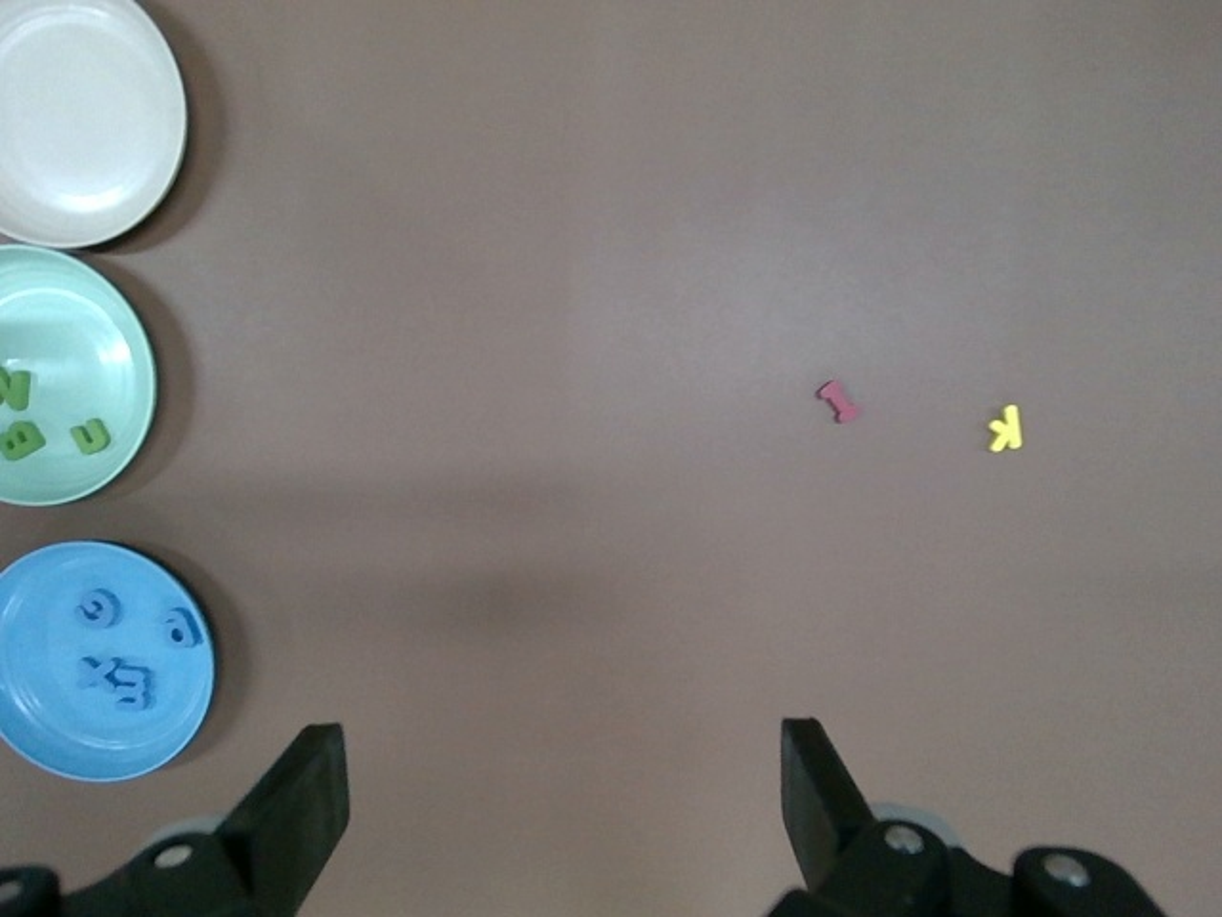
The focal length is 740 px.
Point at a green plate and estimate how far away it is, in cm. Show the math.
Position in the image: (77, 306)
Endpoints: (79, 260), (79, 499)
Span in pixels = 499 − 260 = 239 px
Physical span ≈ 18.3 cm
Depth = focal length × physical span / span in pixels = 740 × 18.3 / 239 = 56.7 cm
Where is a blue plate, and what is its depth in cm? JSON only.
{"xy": [168, 717], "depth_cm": 60.2}
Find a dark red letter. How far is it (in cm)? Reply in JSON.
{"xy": [839, 400], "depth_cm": 56.0}
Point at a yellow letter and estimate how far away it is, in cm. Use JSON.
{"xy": [1005, 430], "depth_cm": 55.6}
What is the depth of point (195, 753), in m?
0.614
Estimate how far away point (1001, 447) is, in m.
0.559
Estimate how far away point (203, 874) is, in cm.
9.9
